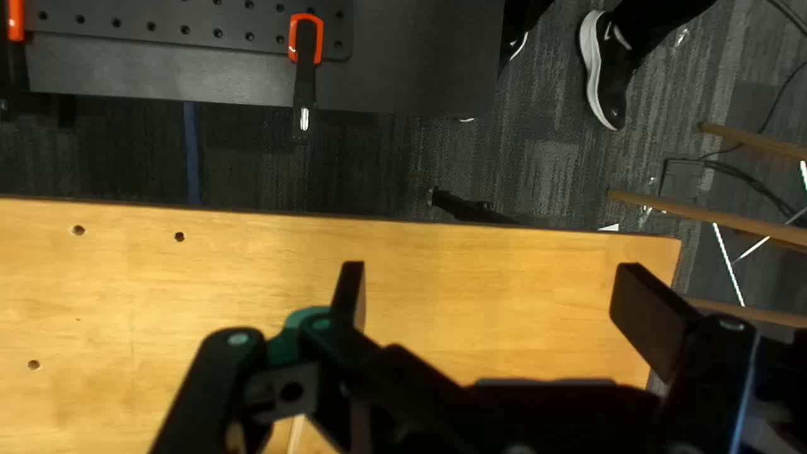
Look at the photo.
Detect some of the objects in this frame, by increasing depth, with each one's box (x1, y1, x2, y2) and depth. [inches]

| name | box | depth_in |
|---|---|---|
| wooden bar | [608, 190, 807, 247] | 41.0 |
| black sneaker | [579, 10, 640, 131] | 46.5 |
| wooden bar | [700, 122, 807, 160] | 50.7 |
| black cable | [676, 160, 807, 228] | 60.0 |

